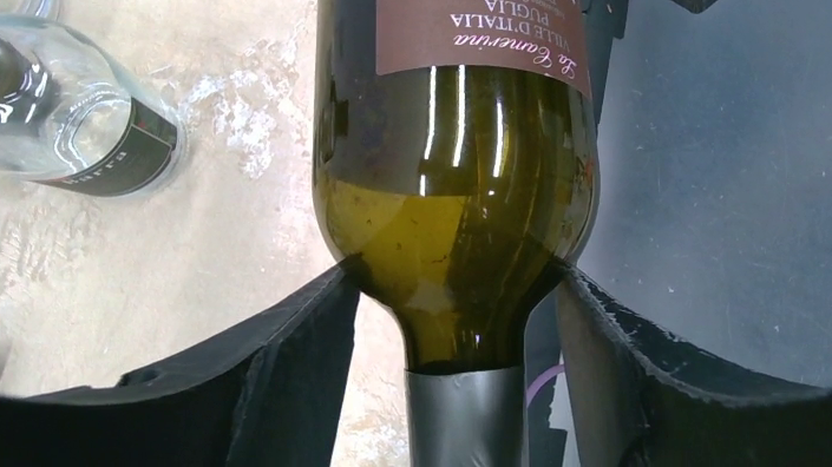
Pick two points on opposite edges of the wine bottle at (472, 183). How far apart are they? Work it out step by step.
Real span ≈ 6.9 cm
Edge pixels: (313, 183), (596, 183)
Span in the image = 596 − 313 = 283 px
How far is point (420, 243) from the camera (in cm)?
10.9
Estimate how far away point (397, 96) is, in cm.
10.9
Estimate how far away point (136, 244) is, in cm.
40.0
